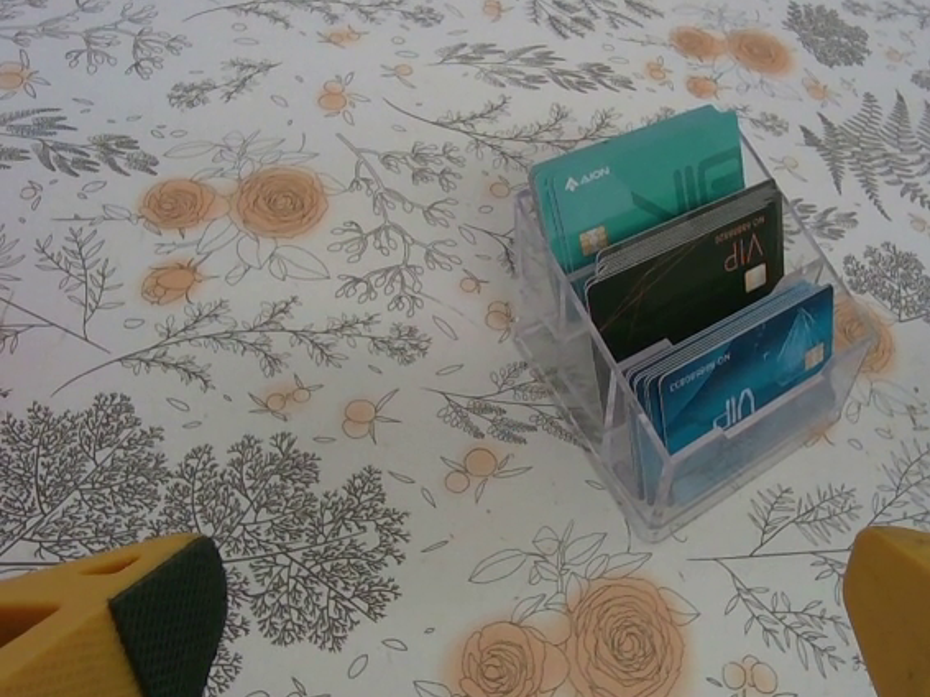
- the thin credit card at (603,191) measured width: 3.4 centimetres
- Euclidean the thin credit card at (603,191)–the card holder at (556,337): 5.4 centimetres
